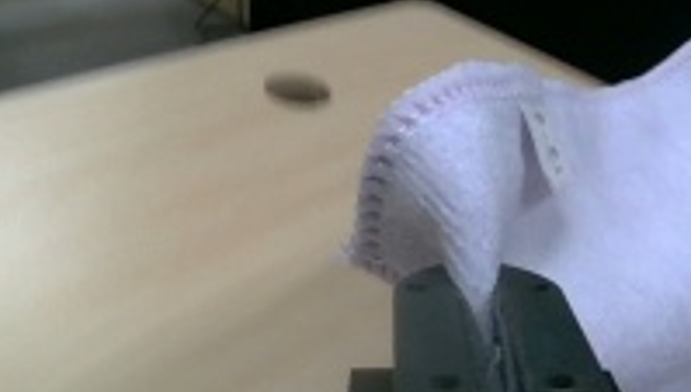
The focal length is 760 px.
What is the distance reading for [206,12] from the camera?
90.17 inches

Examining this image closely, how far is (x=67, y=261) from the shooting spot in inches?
14.91

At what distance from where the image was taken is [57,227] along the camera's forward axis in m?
0.399

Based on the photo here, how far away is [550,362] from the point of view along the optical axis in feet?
0.262

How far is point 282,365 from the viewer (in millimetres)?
342

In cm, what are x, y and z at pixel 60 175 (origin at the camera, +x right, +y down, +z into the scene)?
(-15.9, -1.0, 43.8)

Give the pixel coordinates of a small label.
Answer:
[550,140]

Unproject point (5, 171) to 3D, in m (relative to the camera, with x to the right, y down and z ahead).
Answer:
(-0.186, -0.012, 0.433)

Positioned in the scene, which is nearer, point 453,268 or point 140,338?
point 453,268

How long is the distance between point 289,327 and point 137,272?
8.2cm

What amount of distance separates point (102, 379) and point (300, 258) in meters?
0.126

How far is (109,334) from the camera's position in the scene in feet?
1.121

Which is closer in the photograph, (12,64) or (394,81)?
(394,81)

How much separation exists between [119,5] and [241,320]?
2038 mm

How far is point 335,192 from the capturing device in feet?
1.522

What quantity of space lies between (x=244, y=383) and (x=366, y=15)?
0.459m

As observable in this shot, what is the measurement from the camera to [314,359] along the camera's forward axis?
34.8 cm

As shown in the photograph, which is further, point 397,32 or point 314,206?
point 397,32
